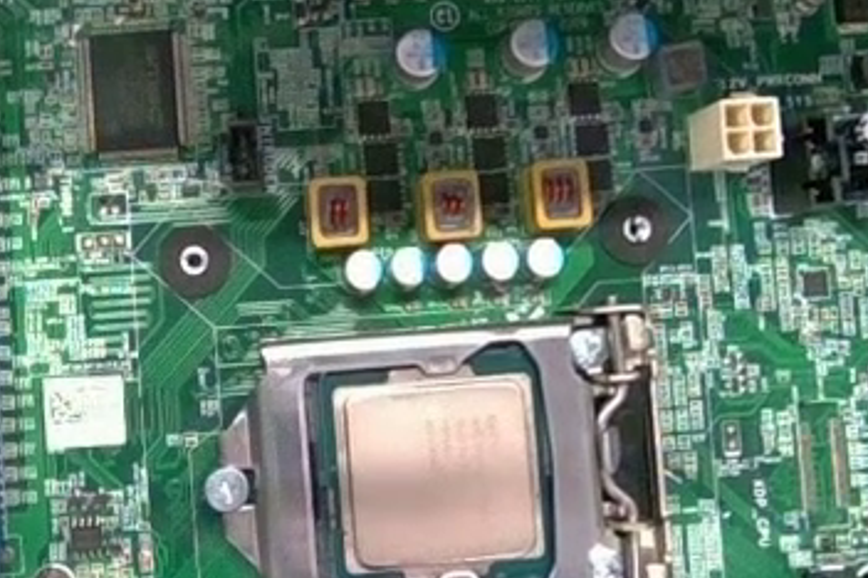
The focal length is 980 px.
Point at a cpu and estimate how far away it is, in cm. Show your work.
Location: (438, 473)
Edge pixels: (342, 483), (537, 470)
Span in the image = √((537 - 342)² + (483 - 470)²) = 195 px
Physical span ≈ 3.2 cm
Distance from the camera = focal length × physical span / span in the image = 980 × 3.2 / 195 = 16.1 cm
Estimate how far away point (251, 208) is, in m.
0.164
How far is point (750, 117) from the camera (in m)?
0.160
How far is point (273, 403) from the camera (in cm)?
15.9
